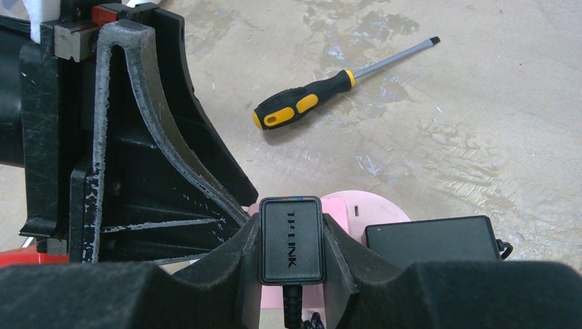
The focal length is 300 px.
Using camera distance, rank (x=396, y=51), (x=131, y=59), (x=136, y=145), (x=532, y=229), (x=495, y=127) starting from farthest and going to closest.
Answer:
(x=396, y=51)
(x=495, y=127)
(x=532, y=229)
(x=136, y=145)
(x=131, y=59)

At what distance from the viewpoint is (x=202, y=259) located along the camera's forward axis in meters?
0.09

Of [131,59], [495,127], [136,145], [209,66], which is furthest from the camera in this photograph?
[209,66]

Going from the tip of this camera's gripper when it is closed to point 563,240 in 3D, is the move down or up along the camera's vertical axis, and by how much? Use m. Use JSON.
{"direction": "down", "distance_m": 0.027}

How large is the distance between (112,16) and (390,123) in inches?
9.02

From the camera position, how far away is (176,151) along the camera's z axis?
0.368 ft

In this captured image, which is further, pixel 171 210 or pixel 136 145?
pixel 171 210

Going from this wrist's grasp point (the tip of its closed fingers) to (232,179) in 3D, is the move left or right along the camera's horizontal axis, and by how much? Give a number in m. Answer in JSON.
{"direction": "left", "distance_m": 0.038}

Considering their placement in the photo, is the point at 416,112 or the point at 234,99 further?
the point at 234,99

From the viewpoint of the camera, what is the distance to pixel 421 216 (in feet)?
0.79

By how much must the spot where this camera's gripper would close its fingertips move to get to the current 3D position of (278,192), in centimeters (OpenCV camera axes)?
(-1.5, -0.5, 12.4)

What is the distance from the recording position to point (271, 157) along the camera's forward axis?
28.6 cm

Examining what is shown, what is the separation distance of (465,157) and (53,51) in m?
0.27

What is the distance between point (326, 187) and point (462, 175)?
4.49 inches

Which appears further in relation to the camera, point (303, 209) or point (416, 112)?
point (416, 112)

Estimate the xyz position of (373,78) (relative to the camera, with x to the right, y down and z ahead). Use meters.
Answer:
(0.076, -0.090, 0.295)

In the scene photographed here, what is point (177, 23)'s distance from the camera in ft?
0.46

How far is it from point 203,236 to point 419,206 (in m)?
0.18

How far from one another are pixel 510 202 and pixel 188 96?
0.809 feet

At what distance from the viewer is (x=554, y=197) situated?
0.23 meters

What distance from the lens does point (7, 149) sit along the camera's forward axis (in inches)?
4.24

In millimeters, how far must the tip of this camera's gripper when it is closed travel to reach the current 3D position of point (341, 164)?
133

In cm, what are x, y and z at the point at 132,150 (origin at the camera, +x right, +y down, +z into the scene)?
(-6.3, -0.7, 11.3)

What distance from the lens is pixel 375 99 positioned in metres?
0.29

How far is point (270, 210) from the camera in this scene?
0.12 meters

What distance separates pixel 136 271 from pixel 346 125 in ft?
0.86

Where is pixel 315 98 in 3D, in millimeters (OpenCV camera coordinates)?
(17, -65, 276)
